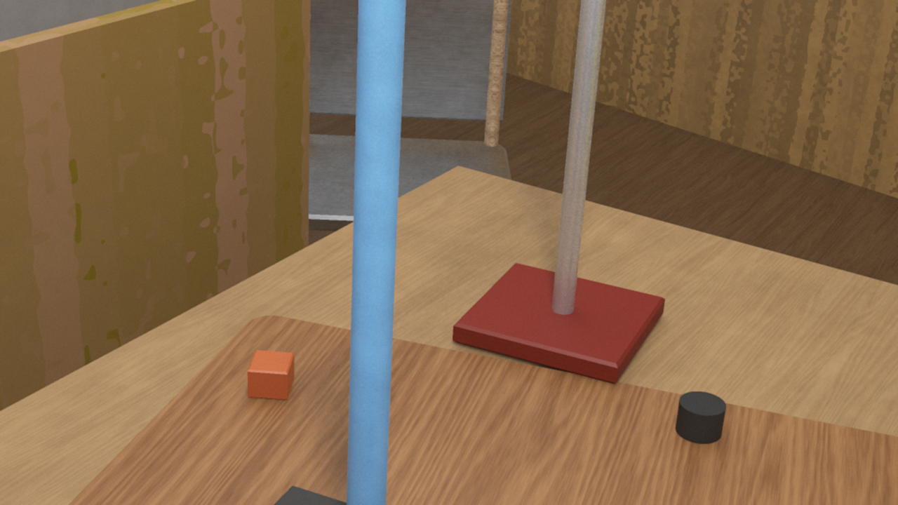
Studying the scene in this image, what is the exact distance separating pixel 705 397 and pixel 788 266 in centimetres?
26.5

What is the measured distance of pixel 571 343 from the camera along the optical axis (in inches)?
33.25

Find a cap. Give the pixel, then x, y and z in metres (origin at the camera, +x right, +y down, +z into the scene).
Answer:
[700,417], at (0.147, 0.097, 0.764)

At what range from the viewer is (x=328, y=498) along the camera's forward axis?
67.8 cm

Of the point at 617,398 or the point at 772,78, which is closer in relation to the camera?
the point at 617,398

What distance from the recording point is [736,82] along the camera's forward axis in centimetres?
400.9

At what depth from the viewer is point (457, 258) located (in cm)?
99.2

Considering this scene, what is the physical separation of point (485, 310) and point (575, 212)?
0.304 feet

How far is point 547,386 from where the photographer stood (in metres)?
0.822

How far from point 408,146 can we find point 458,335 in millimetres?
1754

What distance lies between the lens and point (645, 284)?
3.175ft

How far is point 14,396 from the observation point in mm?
1020

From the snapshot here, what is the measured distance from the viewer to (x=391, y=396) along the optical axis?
80.2 cm

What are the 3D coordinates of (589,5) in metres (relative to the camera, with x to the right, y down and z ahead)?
(0.086, -0.150, 0.793)

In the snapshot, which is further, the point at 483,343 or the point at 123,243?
the point at 123,243

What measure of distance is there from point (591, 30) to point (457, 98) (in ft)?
5.905

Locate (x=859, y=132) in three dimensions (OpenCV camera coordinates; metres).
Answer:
(1.188, -0.348, 3.770)

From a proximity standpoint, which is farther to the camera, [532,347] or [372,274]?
[532,347]
